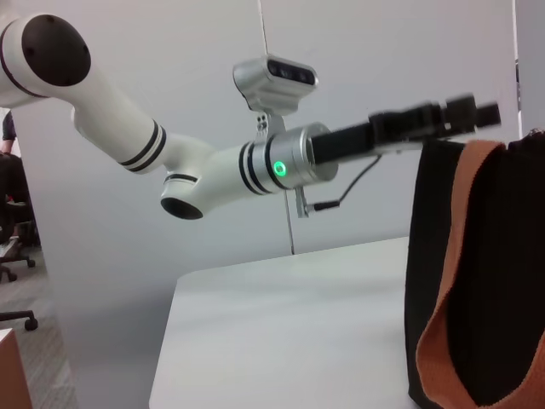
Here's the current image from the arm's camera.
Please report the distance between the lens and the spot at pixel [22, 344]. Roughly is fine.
234 cm
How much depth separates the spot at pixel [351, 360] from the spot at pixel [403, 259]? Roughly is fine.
26 cm
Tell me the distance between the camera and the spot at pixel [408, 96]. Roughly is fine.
85 cm
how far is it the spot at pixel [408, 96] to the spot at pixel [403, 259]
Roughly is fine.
27 cm
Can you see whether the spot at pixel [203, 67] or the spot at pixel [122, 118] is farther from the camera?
the spot at pixel [203, 67]
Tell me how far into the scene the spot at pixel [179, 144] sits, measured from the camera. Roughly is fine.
57 cm
